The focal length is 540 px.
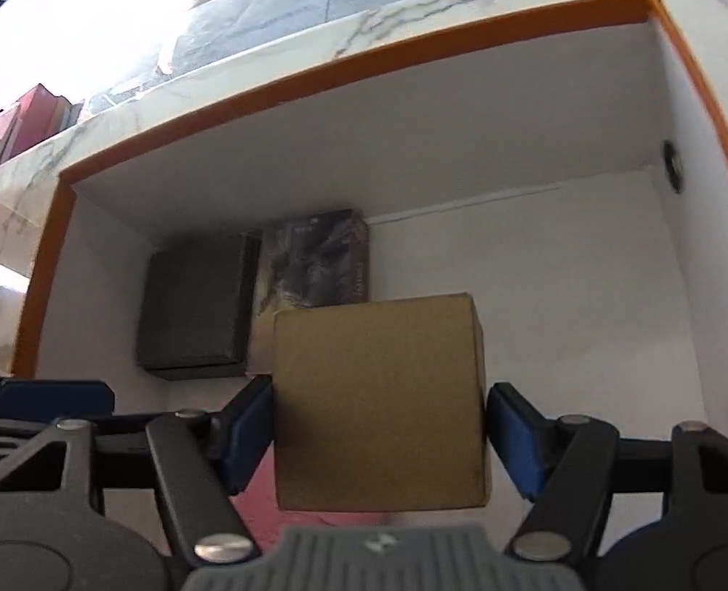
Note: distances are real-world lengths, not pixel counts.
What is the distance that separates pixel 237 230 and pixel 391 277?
0.315 feet

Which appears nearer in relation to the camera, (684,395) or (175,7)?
(684,395)

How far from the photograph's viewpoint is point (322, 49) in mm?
383

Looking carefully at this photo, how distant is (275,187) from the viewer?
10.54 inches

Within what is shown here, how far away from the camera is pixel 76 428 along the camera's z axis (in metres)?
0.085

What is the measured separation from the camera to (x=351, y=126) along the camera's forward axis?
0.736 ft

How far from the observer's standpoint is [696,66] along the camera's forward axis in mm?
132

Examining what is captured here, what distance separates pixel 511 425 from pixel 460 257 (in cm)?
16.9

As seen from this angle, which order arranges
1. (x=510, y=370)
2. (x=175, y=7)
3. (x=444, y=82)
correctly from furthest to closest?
1. (x=175, y=7)
2. (x=510, y=370)
3. (x=444, y=82)

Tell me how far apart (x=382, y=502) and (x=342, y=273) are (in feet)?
0.531

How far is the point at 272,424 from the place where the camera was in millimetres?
125

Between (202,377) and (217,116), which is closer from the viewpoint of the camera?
(217,116)

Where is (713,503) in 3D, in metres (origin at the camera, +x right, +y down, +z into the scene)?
(0.048, 0.030, 0.059)

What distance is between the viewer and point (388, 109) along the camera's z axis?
0.701ft

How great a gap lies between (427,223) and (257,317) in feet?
0.335

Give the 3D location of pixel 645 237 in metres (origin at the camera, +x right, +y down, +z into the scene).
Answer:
(0.134, -0.026, 0.232)

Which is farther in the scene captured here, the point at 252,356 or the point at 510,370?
the point at 252,356

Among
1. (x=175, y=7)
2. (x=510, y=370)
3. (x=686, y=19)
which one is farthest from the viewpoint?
(x=175, y=7)

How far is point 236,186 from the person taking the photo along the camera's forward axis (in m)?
0.266

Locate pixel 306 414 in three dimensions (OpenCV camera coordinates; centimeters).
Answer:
(-1.4, 2.8, 12.5)

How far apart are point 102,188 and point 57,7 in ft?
6.137

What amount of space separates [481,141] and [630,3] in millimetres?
94

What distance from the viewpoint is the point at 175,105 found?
434 mm
